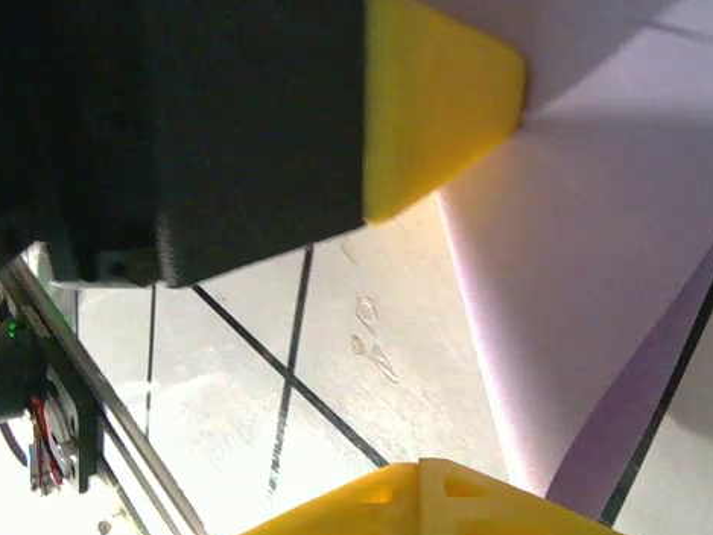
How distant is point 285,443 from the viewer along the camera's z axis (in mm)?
196

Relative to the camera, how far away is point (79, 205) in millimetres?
101

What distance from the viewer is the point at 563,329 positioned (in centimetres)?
11.2

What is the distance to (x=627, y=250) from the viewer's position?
0.100 meters

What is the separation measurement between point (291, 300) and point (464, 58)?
0.105 meters

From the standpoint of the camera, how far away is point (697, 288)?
9.1 cm

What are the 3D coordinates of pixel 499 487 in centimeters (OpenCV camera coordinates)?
(1.9, 2.9, 7.8)

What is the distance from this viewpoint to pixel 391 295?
0.485 feet

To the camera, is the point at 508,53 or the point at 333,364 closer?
the point at 508,53

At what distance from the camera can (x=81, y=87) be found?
0.092m

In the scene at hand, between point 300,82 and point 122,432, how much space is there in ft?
0.934

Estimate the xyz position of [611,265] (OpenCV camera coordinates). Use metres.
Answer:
(0.045, 0.000, 0.102)

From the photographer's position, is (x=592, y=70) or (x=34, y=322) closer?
(x=592, y=70)

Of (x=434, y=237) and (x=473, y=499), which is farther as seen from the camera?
(x=434, y=237)

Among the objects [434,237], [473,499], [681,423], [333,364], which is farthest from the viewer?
[333,364]

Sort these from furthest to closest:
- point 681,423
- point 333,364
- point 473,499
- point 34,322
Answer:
point 34,322 → point 333,364 → point 681,423 → point 473,499

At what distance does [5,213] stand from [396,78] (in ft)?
0.202

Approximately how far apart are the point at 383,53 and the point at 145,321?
221mm

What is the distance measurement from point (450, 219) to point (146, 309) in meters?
0.185

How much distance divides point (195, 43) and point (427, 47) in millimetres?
33

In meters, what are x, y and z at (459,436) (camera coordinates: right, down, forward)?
(0.024, 0.039, 0.136)

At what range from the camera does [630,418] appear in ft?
0.339

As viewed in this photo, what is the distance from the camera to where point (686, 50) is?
88 millimetres
